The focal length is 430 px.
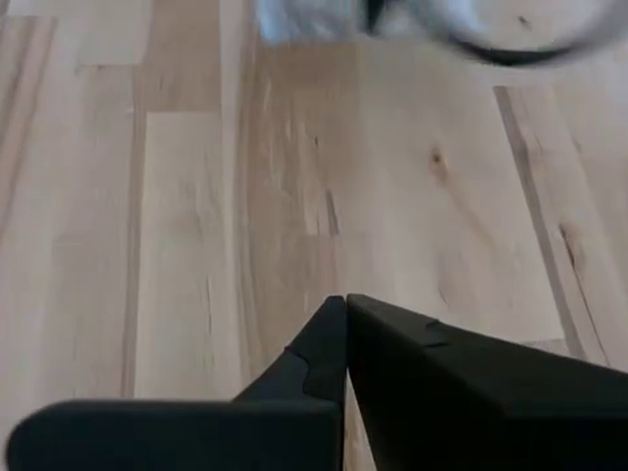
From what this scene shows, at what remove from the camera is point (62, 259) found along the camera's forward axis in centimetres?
21.0

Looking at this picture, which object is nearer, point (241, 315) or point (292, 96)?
point (241, 315)

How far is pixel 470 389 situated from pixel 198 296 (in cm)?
17.8

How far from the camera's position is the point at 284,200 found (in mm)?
236

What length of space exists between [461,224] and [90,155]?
212mm

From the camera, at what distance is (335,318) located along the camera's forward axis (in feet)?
0.294

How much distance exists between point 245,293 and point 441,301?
0.103 m

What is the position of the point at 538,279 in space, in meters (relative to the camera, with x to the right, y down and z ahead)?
(0.125, 0.024, 0.238)

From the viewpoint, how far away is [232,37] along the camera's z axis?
0.894ft

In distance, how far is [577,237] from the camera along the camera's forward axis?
0.821 feet

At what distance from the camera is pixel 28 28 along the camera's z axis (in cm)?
25.7

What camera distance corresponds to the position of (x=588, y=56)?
0.303 meters

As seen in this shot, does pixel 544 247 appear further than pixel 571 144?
No

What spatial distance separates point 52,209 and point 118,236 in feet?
0.124

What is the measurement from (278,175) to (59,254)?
0.121 meters

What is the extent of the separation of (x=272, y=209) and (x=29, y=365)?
0.139 m

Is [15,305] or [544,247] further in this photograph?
[544,247]

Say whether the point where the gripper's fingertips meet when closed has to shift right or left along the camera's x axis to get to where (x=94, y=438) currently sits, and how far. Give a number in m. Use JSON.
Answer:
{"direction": "left", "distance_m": 0.027}

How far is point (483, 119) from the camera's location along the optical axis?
0.272 metres

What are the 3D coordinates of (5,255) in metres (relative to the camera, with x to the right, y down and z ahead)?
(-0.154, 0.010, 0.207)

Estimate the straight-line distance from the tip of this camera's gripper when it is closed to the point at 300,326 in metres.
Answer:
0.108

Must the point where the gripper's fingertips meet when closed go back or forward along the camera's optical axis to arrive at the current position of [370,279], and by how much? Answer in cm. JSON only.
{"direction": "forward", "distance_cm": 11.7}

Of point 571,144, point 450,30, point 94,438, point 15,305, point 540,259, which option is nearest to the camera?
point 94,438

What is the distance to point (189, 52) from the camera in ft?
0.868

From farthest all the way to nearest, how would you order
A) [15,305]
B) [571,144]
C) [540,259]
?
[571,144]
[540,259]
[15,305]

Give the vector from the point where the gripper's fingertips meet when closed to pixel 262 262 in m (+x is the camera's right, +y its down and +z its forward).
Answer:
(-0.035, -0.005, 0.113)

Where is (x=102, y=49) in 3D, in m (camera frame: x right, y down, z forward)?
(-0.131, -0.116, 0.258)
